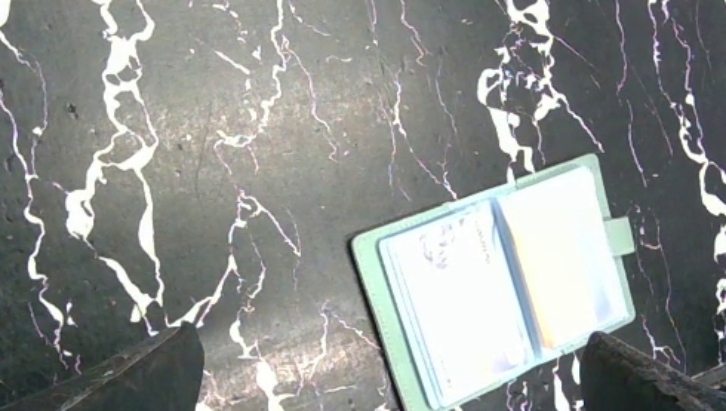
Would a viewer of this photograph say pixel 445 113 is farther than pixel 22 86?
Yes

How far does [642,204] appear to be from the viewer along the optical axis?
1.276 ft

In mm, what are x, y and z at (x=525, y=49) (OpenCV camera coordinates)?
(92, -87, 366)

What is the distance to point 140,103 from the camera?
294mm

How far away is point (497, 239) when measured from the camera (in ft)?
1.119

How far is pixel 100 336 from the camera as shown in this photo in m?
0.282

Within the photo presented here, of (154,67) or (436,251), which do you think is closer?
(154,67)

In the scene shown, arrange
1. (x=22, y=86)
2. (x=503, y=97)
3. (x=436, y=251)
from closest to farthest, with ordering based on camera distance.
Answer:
(x=22, y=86) → (x=436, y=251) → (x=503, y=97)

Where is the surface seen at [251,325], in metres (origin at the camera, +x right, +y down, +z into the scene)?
(-0.053, 0.057, 0.304)

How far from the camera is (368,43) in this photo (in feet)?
1.095

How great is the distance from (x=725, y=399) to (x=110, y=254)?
10.00 inches

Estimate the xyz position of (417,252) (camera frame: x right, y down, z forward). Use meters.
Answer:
(0.028, 0.025, 0.326)

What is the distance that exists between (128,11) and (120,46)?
16 mm

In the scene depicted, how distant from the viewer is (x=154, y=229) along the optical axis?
0.293 metres

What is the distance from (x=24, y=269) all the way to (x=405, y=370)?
0.596ft

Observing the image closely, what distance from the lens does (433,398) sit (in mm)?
327

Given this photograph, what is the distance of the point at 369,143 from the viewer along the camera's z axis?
1.084 ft

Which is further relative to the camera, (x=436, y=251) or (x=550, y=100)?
(x=550, y=100)

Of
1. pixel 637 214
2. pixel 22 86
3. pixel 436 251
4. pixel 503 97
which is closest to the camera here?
pixel 22 86

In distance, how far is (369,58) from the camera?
0.333 m

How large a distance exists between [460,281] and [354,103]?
0.106 metres

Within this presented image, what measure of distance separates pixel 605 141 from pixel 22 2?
307mm

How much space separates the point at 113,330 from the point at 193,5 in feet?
0.495
